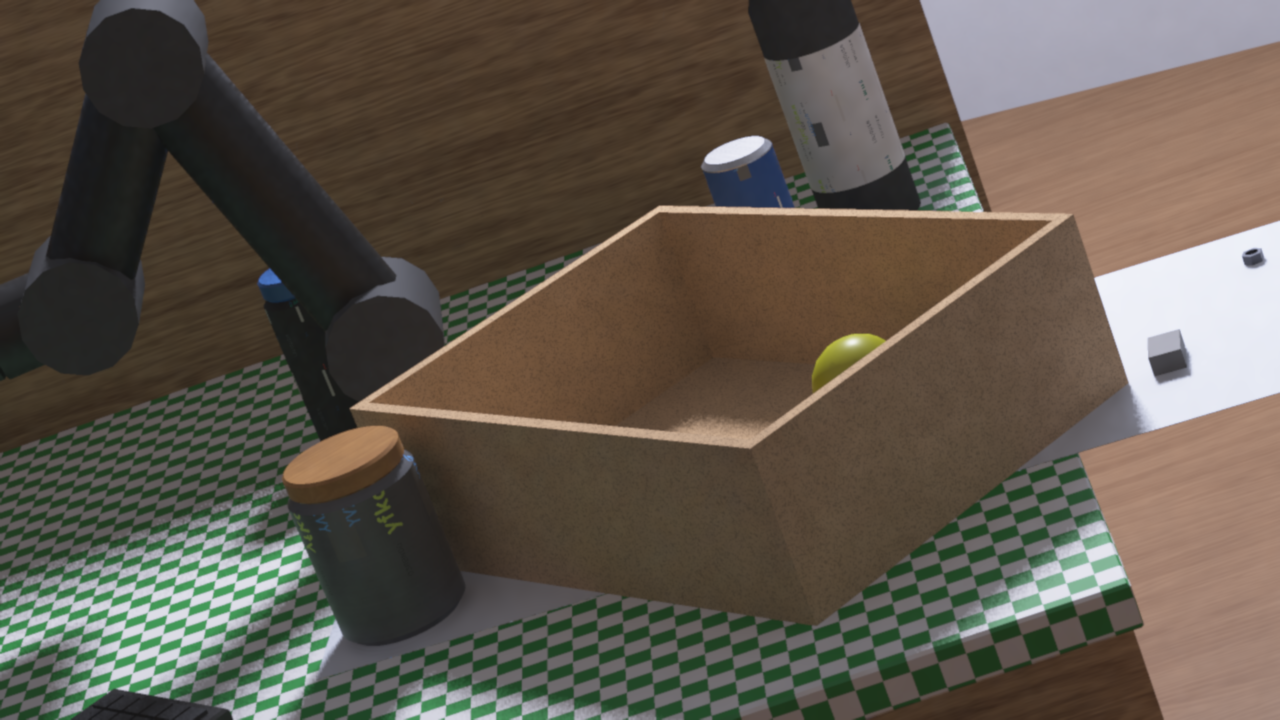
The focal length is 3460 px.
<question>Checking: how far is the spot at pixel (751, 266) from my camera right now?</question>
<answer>7.9ft</answer>
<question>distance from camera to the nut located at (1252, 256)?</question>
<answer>7.6ft</answer>
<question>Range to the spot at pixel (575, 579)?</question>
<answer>7.2ft</answer>
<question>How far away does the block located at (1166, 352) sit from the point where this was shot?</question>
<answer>7.2ft</answer>
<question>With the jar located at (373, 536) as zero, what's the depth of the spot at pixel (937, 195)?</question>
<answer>1.5ft</answer>
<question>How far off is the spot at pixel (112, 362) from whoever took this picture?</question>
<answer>8.0ft</answer>
